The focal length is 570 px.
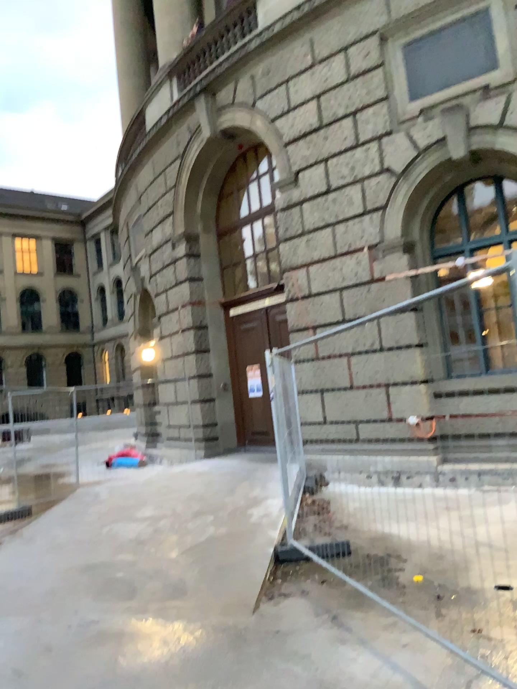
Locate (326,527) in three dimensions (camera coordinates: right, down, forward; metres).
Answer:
(0.55, 1.52, 4.56)

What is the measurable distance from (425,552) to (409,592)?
12.7 inches

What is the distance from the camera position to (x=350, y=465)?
401cm

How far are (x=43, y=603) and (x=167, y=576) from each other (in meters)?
0.97

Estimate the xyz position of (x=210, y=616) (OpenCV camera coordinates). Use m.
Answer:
(-0.33, 1.93, 3.96)

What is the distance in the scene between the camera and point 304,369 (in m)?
4.85

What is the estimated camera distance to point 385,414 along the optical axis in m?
3.47

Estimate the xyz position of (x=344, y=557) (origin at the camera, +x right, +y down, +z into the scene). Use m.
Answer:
(0.65, 1.63, 4.23)

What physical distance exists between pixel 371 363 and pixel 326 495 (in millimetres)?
1455

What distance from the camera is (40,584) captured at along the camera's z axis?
4.68m

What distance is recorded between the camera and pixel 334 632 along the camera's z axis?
356 centimetres

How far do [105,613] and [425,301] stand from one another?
124 inches

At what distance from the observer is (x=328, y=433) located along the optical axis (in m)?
4.37

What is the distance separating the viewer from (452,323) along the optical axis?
9.14 ft

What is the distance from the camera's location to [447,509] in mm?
2932

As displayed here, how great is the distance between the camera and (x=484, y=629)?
307 centimetres

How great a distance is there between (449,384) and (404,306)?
1.92ft
